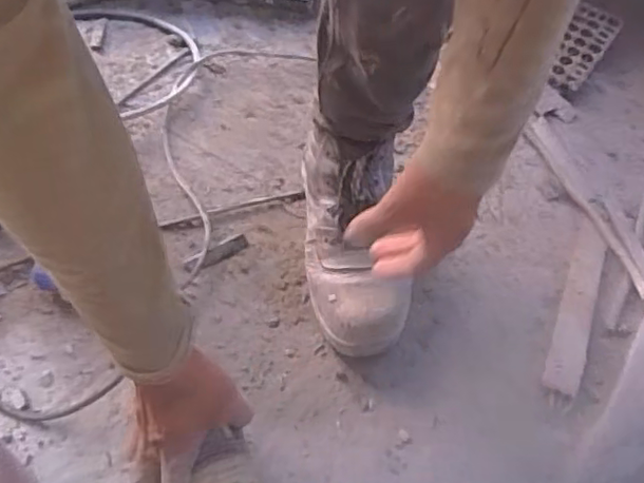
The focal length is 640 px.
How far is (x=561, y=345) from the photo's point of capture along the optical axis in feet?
2.204

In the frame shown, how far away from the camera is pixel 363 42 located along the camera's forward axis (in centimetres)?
52.3

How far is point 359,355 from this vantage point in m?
0.644

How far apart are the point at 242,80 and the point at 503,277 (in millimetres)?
458

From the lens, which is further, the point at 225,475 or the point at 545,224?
the point at 545,224

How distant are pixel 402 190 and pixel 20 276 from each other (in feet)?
1.523

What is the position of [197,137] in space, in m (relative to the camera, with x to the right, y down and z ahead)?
(-0.163, -0.137, 0.841)

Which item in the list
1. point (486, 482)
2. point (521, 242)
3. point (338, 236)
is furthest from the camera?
point (521, 242)

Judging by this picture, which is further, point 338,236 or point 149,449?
point 338,236

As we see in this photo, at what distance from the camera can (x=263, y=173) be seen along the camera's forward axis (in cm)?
80.9

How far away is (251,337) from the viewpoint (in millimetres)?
676

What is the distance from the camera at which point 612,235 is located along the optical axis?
75.2 centimetres

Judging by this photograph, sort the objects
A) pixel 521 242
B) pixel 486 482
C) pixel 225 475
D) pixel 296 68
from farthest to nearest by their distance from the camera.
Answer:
1. pixel 296 68
2. pixel 521 242
3. pixel 486 482
4. pixel 225 475

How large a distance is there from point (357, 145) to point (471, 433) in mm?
301

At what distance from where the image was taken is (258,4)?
985 mm

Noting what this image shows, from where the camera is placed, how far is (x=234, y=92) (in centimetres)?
90.0

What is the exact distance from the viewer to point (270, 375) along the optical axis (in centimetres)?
65.1

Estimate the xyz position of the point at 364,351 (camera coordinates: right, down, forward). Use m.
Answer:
(0.043, 0.111, 0.642)

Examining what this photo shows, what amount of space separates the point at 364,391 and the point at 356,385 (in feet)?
0.037

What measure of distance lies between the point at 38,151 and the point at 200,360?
0.228 m

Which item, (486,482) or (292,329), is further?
(292,329)

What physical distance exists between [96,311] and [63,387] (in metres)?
0.266

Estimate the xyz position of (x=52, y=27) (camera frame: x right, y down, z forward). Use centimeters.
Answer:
(-13.0, -10.3, 30.9)
